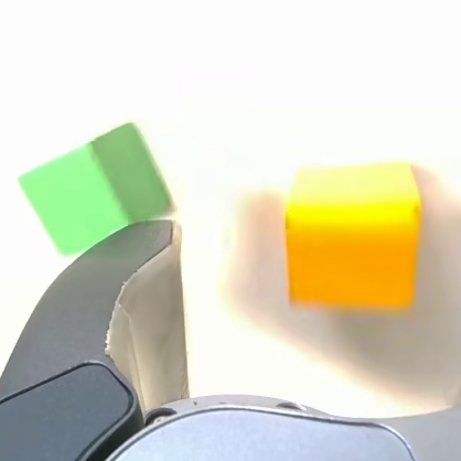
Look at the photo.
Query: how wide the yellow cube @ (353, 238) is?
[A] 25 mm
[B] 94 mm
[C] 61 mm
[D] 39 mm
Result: [D]
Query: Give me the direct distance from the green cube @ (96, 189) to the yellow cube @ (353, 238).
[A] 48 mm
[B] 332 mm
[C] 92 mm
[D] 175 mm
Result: [C]
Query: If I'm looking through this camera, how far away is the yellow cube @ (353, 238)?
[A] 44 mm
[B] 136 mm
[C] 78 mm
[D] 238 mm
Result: [B]
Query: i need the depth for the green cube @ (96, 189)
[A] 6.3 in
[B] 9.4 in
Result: [A]
